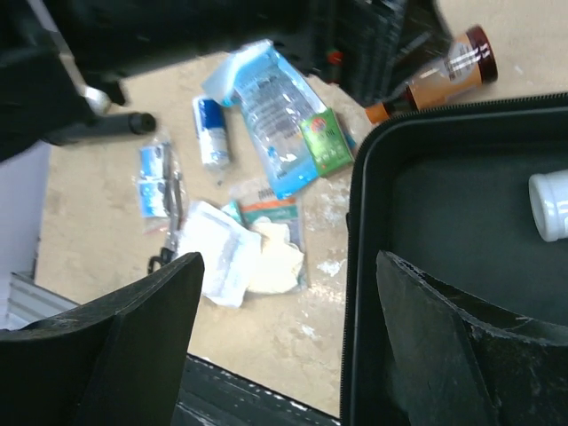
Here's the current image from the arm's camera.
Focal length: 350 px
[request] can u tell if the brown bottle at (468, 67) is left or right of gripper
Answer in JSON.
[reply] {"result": "right"}
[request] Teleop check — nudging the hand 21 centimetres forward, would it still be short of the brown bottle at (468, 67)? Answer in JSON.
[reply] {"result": false}
